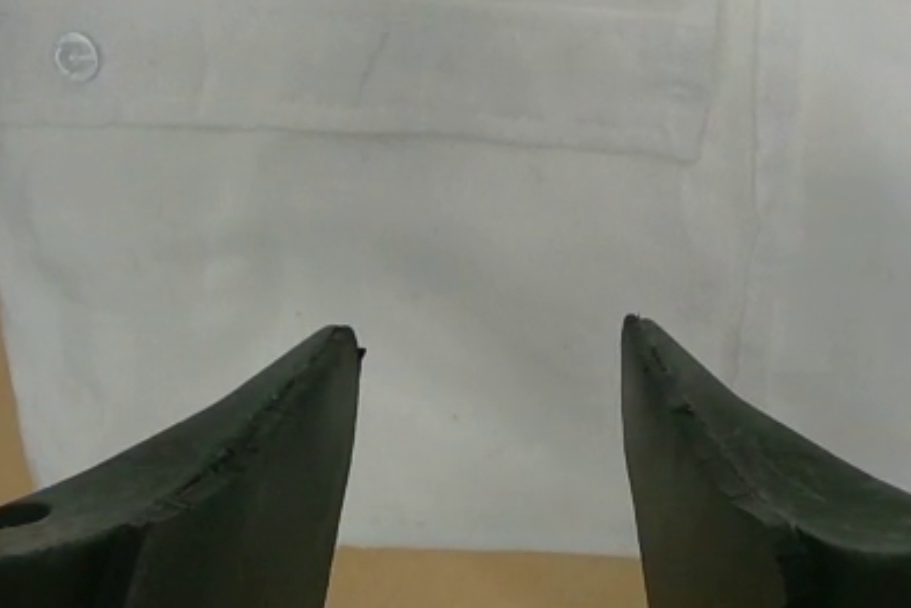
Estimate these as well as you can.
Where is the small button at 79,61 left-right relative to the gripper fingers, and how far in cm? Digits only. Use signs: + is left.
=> 10.4
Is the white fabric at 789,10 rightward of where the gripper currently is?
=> Yes.
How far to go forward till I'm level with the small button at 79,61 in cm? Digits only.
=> 9.7
